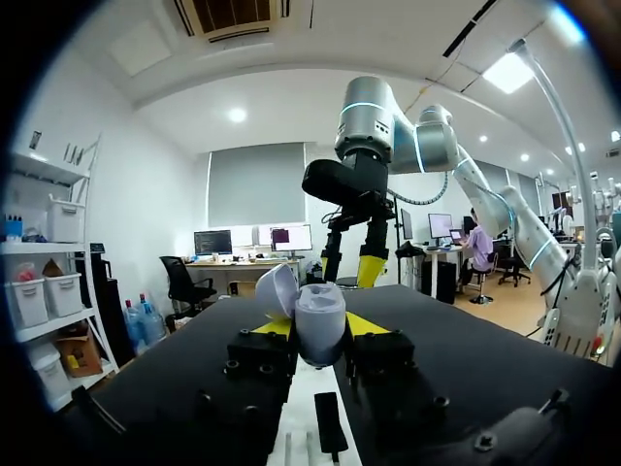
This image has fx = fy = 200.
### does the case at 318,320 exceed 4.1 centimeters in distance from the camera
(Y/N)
Y.

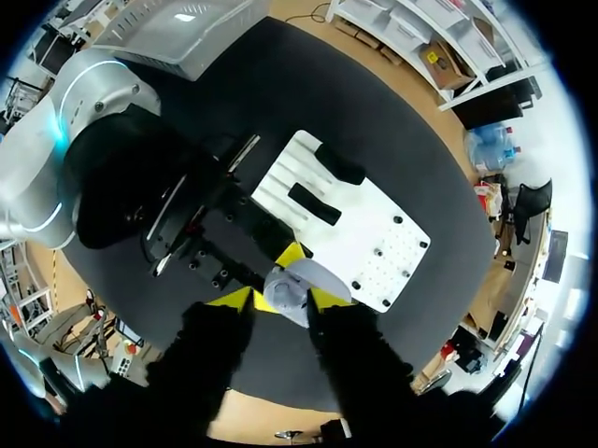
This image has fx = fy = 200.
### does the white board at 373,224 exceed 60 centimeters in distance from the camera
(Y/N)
N.

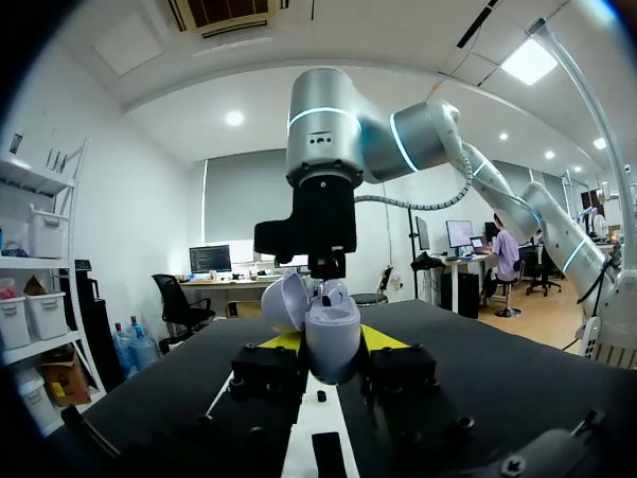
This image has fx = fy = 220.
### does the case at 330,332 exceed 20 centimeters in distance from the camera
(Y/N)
N.

